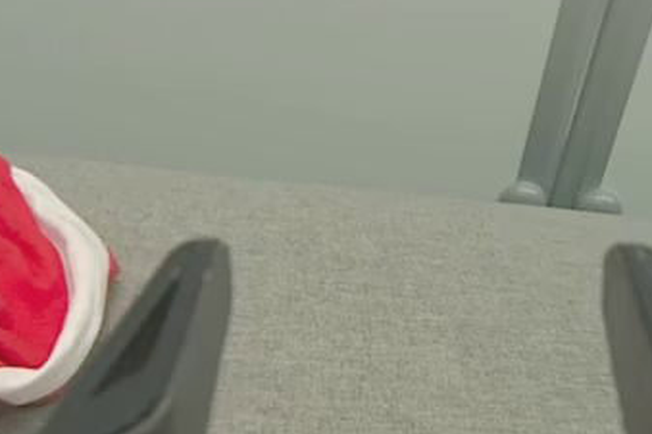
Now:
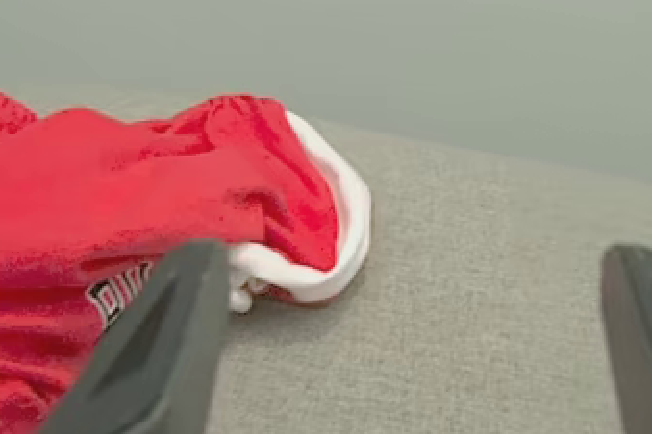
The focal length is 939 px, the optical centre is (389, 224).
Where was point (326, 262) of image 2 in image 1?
[40, 355]
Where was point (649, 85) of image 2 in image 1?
[455, 83]
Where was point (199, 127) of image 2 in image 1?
out of view
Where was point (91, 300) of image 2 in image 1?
out of view
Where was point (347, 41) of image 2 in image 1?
[135, 57]
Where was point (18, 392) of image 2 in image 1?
out of view
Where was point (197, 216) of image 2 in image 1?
out of view
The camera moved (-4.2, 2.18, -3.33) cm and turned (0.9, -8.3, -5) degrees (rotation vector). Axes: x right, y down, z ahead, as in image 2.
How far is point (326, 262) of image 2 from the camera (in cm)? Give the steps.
Match in image 1: (40, 355)
Lens distortion: small
With the camera's turn undone = (40, 355) rotated by (-0.9, 8.3, 5) degrees = (177, 340)
Shift in x = 177 - 326 = -149 px
Pixels from centre = 177 - 389 = -212 px
Depth = (focal length * move right - pixels from centre * move ahead) / shift = (939 * (-4.2) - (-212) * (-3.33)) / (-149) = (-3943.8 - 705.96) / (-149) = -4649.76 / (-149) = 31.2 cm
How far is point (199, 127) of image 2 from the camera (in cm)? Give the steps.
Match in image 1: out of view, so can't triangulate
Depth ≈ 38.3 cm
